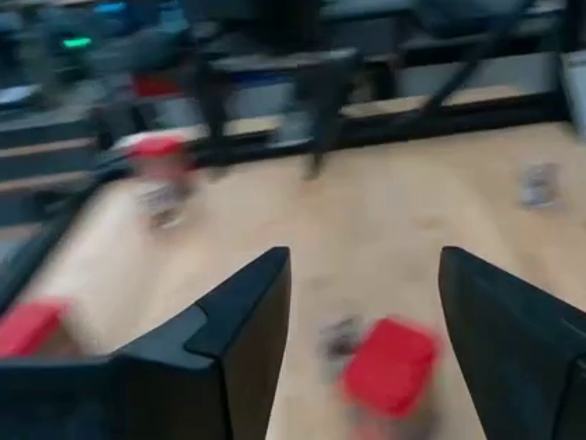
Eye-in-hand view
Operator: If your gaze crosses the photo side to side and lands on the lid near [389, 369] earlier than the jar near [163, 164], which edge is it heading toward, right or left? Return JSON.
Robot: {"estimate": "left"}
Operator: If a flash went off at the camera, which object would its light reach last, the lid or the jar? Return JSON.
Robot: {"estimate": "the jar"}
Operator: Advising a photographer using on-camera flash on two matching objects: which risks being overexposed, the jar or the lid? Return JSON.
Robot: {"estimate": "the lid"}
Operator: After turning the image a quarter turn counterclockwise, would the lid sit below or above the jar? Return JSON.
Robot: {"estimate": "above"}
